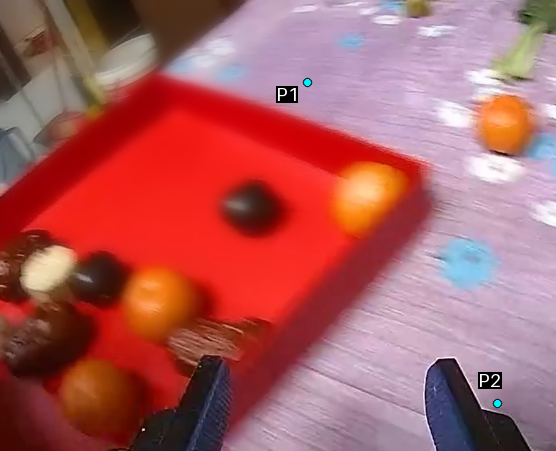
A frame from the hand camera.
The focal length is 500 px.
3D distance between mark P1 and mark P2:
26.9 centimeters.
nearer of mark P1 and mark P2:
Mark P2.
